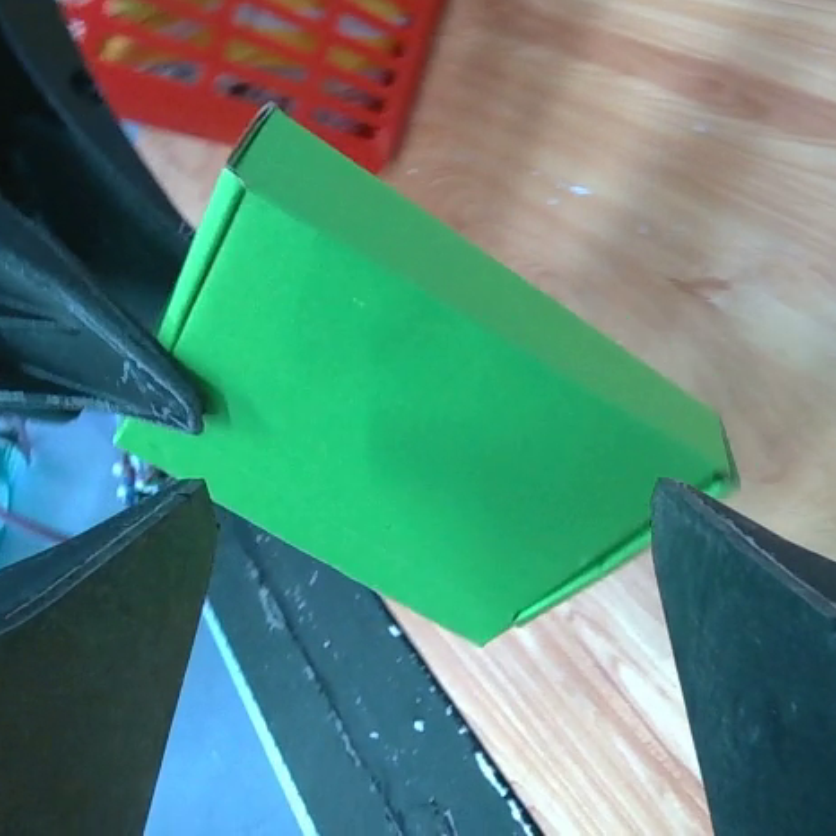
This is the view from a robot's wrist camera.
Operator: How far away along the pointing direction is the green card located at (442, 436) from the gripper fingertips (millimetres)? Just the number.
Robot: 26
